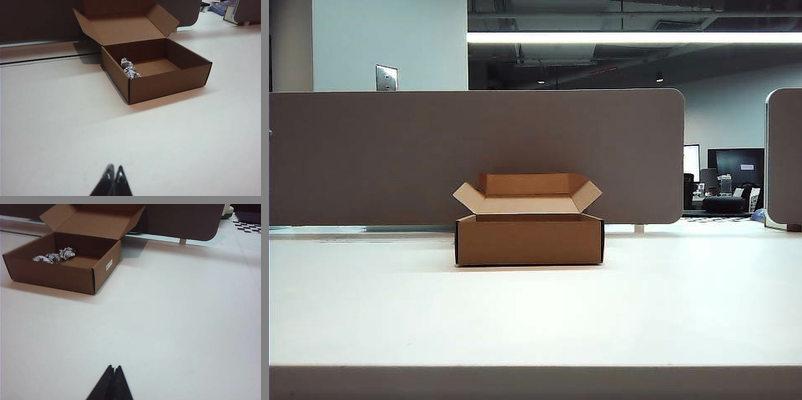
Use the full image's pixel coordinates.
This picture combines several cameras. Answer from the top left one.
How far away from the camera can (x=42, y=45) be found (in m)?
0.642

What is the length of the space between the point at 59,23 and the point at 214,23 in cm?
73.4

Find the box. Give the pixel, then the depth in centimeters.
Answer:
(162,77), 37.9 centimeters

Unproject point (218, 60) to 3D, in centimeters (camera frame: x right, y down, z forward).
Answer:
(26.2, -11.7, 57.6)

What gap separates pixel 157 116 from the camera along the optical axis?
35.8cm

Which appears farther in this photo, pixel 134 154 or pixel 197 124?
pixel 197 124

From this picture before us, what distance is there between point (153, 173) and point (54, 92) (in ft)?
0.934

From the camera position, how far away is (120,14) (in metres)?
0.651

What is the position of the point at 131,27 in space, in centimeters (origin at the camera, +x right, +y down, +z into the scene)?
(-0.9, -22.9, 59.8)

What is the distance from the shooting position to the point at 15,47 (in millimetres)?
619

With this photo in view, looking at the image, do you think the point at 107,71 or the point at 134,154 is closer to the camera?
the point at 134,154

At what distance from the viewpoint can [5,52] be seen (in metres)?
0.584

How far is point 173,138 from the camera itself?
12.39 inches

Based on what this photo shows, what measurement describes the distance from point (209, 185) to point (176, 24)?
0.461 meters

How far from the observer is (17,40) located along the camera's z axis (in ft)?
2.039

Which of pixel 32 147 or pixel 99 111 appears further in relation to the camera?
pixel 99 111

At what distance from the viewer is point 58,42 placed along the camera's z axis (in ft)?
2.186

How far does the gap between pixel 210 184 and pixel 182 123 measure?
0.118 meters
